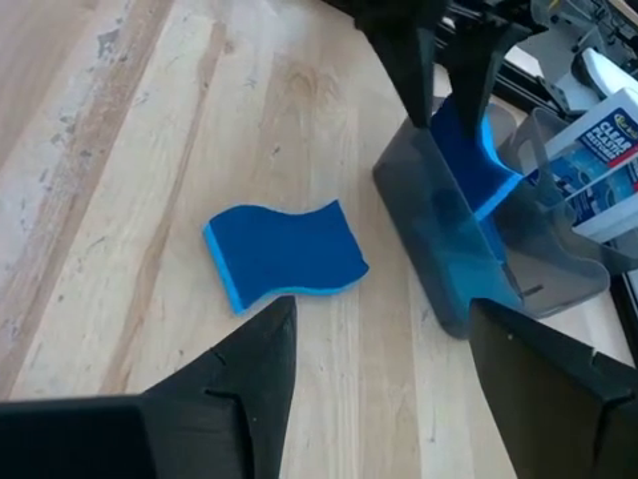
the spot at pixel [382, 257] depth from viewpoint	34.7 centimeters
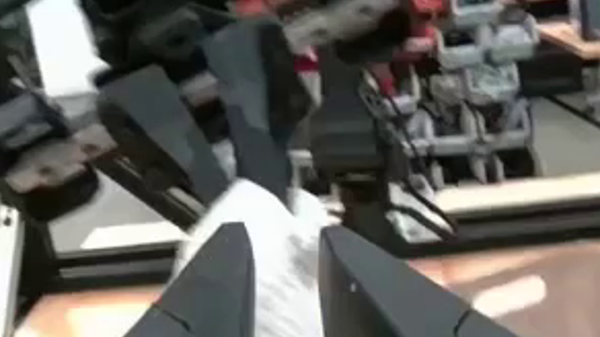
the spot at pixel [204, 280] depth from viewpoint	8.3 centimeters
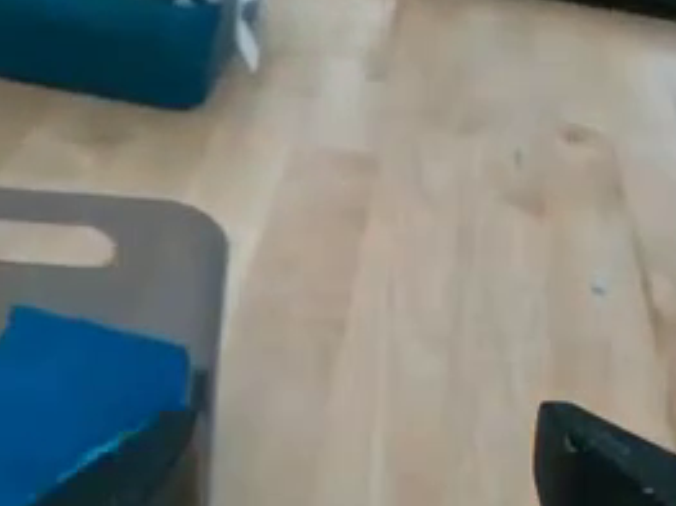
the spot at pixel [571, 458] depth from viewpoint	9.4 centimeters
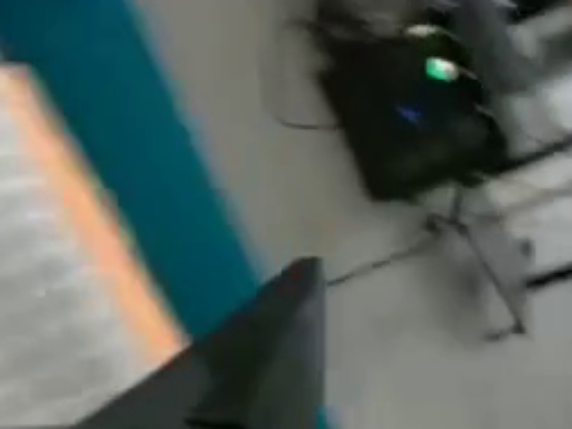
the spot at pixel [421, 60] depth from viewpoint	228.2 centimeters
